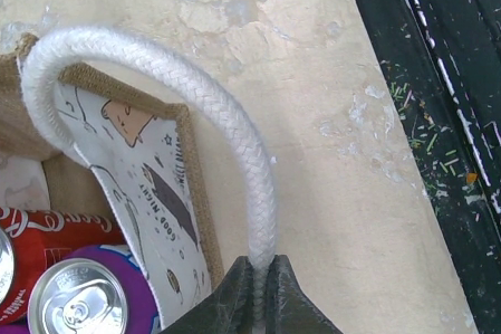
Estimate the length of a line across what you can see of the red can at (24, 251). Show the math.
Actual size ≈ 5.6 cm
Edge pixels: (24, 210), (24, 315)
Size in pixels = 315 − 210 = 105 px
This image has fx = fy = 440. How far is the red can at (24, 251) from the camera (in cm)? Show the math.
Distance from the camera = focal length × actual size ÷ size in pixels = 440 × 5.6 ÷ 105 = 23.5 cm
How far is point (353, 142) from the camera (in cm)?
31.7
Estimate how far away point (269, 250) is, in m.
0.13
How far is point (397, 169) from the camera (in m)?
0.31
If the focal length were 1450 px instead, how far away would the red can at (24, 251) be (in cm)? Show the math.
Distance from the camera = focal length × actual size ÷ size in pixels = 1450 × 5.6 ÷ 105 = 77.3 cm
